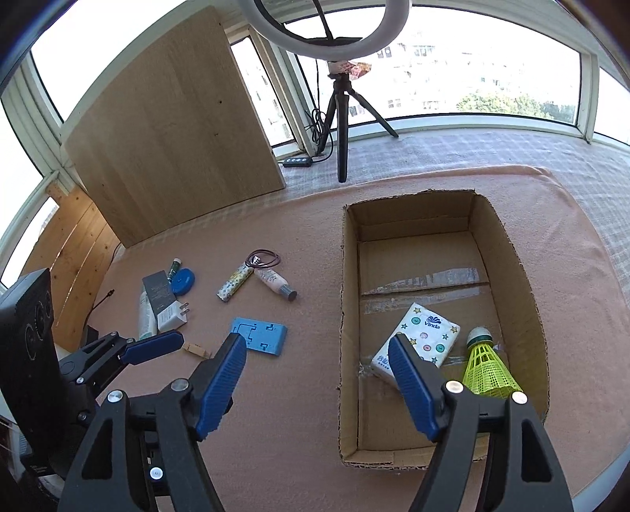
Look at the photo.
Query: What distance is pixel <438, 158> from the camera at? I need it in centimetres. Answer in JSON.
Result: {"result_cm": 37.8}
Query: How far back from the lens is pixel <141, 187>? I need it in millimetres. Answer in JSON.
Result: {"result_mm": 441}
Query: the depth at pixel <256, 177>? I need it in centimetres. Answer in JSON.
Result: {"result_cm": 43.3}
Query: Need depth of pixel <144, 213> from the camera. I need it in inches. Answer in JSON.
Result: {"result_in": 19.4}
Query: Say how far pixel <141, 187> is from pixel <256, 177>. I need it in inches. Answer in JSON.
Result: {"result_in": 11.8}
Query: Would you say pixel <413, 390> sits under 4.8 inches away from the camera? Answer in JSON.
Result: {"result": true}
